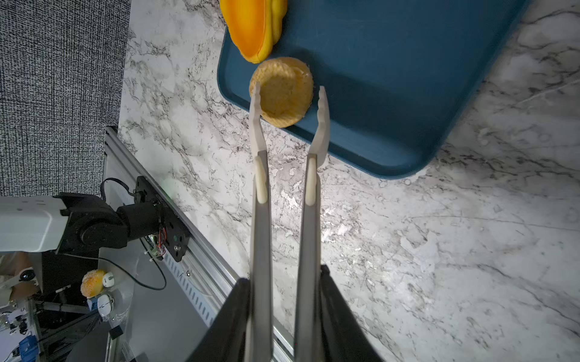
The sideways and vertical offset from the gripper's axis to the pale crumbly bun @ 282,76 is 0.002 m left and 0.081 m up.
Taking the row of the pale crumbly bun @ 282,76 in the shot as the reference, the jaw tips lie below it.
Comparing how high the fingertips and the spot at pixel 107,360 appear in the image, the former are higher.
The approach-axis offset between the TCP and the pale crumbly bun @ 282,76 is 0.147 m.
